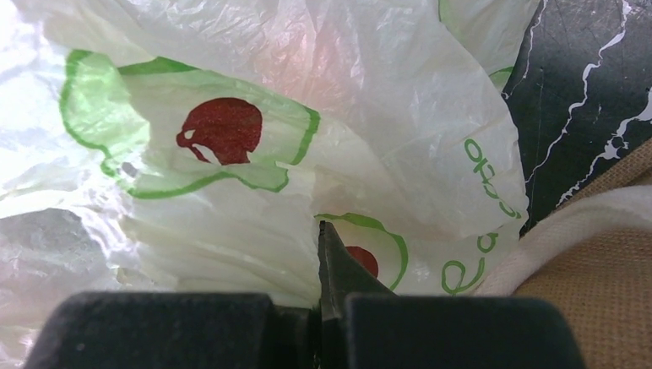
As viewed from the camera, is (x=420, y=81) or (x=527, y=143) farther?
(x=527, y=143)

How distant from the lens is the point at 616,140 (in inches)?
8.99

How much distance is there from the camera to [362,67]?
18.1 centimetres

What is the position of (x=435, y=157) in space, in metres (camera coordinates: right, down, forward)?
(0.055, -0.014, 0.184)

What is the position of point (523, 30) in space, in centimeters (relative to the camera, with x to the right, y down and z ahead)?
(12.7, -9.9, 23.4)

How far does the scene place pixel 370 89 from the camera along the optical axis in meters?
0.181

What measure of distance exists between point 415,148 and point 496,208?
0.056 metres

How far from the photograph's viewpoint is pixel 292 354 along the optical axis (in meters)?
0.051

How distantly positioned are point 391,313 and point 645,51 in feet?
0.870

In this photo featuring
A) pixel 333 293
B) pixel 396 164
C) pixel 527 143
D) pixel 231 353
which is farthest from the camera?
pixel 527 143

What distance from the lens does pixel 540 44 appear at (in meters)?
0.232

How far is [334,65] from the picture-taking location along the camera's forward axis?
0.588 ft

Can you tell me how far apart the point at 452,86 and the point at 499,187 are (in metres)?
0.059

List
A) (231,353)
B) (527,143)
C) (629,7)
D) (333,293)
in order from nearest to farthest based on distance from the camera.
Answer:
1. (231,353)
2. (333,293)
3. (629,7)
4. (527,143)

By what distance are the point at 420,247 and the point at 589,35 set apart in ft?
0.553

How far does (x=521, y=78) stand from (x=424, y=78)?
100 mm

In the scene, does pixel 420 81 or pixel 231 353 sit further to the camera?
pixel 420 81

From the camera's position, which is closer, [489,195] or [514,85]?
[489,195]

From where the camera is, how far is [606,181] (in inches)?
9.20

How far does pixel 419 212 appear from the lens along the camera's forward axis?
0.592ft

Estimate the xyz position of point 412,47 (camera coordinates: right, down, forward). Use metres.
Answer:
(0.044, -0.070, 0.186)

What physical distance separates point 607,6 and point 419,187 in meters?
0.160

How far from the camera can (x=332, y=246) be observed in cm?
11.2
